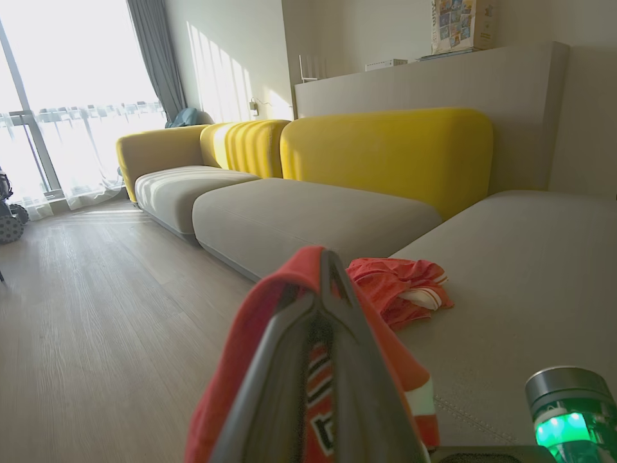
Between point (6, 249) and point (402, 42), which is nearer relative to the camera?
point (402, 42)

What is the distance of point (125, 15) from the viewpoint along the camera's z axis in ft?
11.19

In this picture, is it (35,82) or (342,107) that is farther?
(35,82)

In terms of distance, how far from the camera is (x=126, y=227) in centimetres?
258.9

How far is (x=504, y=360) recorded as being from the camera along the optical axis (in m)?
0.43

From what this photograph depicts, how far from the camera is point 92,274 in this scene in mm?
1808

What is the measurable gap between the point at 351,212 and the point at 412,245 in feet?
1.07

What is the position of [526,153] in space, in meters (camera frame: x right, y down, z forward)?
(0.907, -0.326, 1.238)

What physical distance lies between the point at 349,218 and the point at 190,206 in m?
1.16

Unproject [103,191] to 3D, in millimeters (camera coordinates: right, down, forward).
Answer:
(-2272, -448, 3562)

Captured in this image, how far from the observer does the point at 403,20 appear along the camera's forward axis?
5.915ft

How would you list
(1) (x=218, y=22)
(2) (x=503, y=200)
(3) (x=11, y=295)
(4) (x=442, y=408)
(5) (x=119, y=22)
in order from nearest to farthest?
(4) (x=442, y=408) → (2) (x=503, y=200) → (3) (x=11, y=295) → (1) (x=218, y=22) → (5) (x=119, y=22)

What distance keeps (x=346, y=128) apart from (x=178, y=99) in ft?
10.29

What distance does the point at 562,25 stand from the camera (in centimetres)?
117.4

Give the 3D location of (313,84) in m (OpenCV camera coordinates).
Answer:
(0.030, -1.011, 2.128)

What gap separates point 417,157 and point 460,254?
2.078 ft

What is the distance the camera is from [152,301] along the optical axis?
4.761 ft

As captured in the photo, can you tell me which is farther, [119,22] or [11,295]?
[119,22]

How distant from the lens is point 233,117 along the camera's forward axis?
3089mm

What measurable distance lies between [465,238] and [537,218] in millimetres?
272

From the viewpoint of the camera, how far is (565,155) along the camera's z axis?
1.29m

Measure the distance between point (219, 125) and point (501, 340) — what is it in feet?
8.94

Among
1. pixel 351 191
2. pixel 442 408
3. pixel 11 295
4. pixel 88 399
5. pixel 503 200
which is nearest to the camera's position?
pixel 442 408
